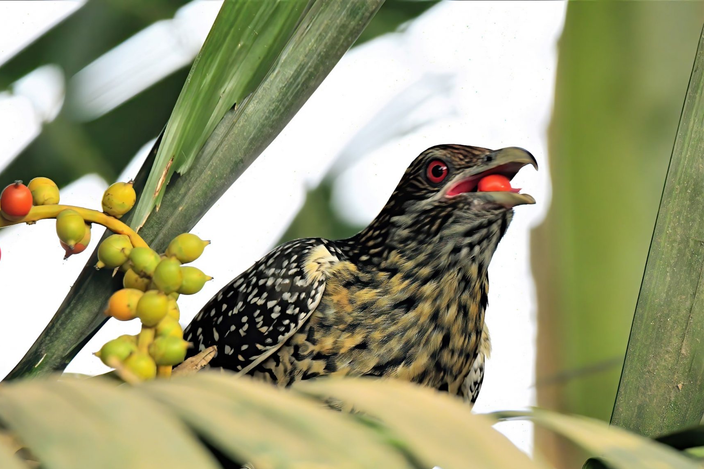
Edge to edge, how wide is the bird located at column 376, row 286, in cm? Reply in plain English.
I'd say 9.9 cm.
Tell me how far into the scene the bird located at column 376, row 286 sits, measured from the camera. I need it in cm. Reply in plain English.
Depth: 55.9 cm.
